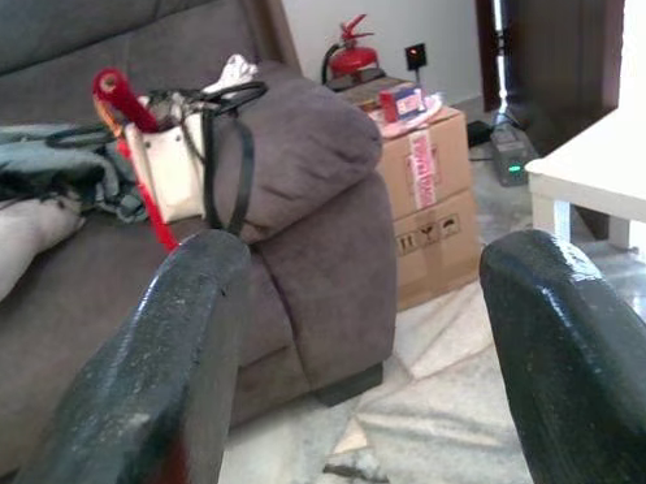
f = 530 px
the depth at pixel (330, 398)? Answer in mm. 1045
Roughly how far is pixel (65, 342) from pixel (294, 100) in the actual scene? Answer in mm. 516
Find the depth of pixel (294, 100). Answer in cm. 87.4
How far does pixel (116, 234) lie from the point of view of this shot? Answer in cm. 90.7
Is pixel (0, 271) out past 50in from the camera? No.
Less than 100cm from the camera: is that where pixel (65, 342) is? Yes.
